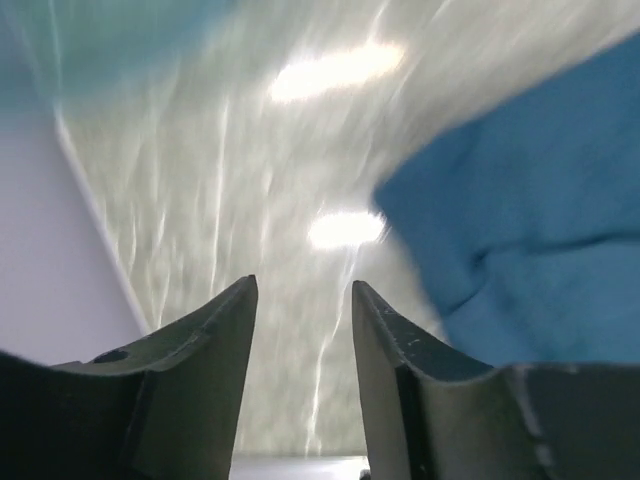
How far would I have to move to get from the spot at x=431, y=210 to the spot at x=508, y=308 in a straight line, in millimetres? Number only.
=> 92
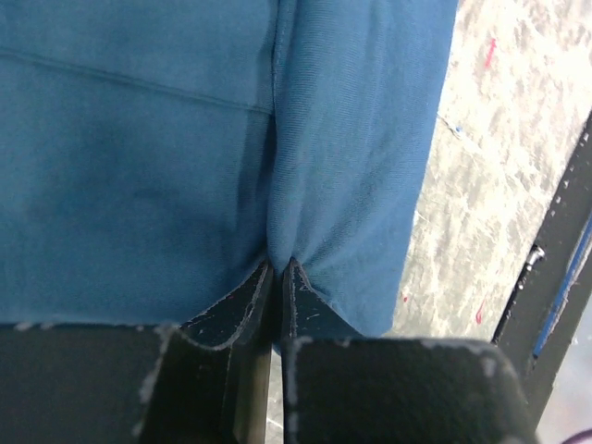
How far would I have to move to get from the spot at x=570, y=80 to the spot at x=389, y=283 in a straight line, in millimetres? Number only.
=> 204
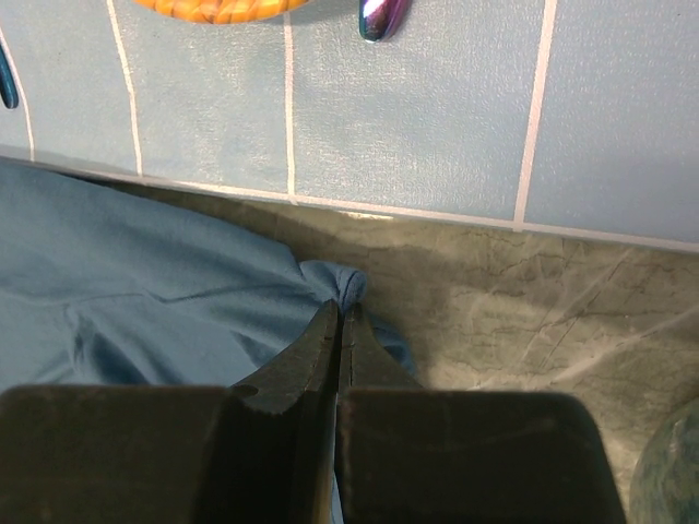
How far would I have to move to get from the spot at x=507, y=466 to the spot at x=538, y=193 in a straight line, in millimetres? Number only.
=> 114
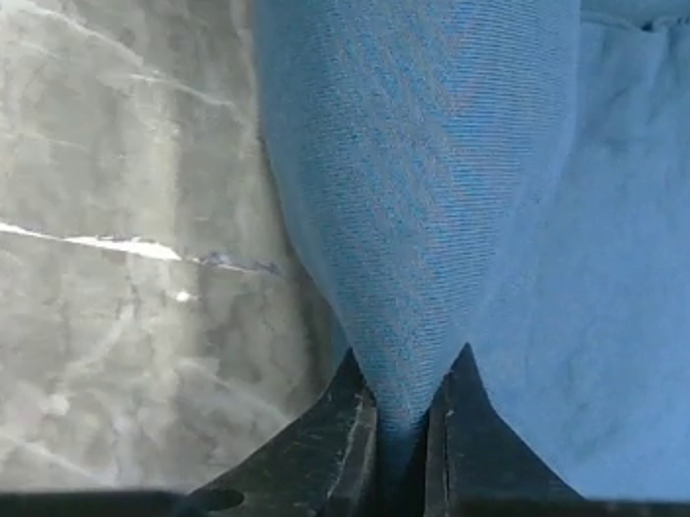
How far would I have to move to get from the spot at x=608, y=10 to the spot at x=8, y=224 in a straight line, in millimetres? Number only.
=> 144
